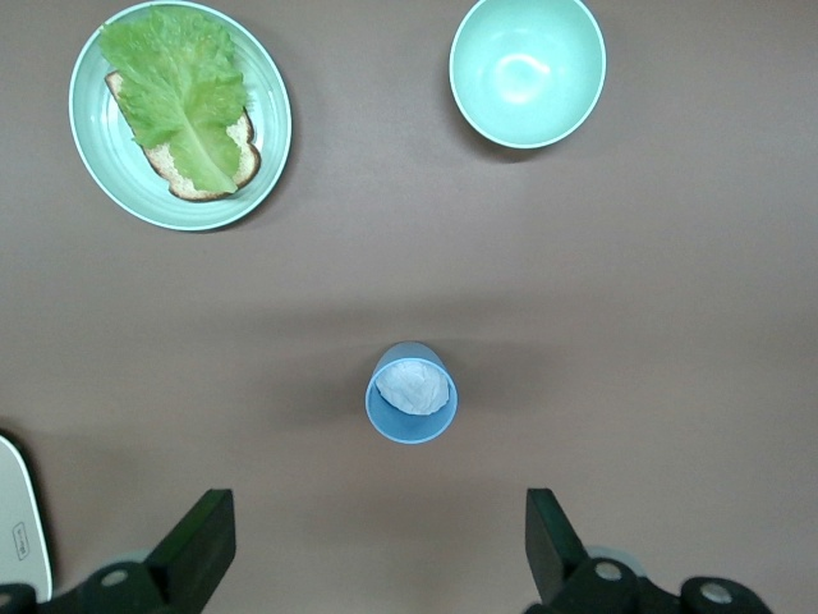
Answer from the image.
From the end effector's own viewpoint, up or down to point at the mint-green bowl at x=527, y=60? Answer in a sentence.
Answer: To line up on the mint-green bowl at x=527, y=60, the camera view shows the gripper should go up.
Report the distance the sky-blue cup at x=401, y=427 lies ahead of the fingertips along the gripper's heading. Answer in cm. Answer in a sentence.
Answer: The axial distance from the jaws to the sky-blue cup at x=401, y=427 is 29.4 centimeters.
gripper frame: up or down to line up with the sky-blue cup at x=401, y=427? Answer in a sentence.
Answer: For pointing at the sky-blue cup at x=401, y=427, the required vertical shift in the gripper's frame is down.
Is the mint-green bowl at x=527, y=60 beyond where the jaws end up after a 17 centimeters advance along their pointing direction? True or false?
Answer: True.
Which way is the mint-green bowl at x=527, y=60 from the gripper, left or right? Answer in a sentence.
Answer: The mint-green bowl at x=527, y=60 is positioned to the gripper's right.
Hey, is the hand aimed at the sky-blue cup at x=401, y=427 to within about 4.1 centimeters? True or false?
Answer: False.
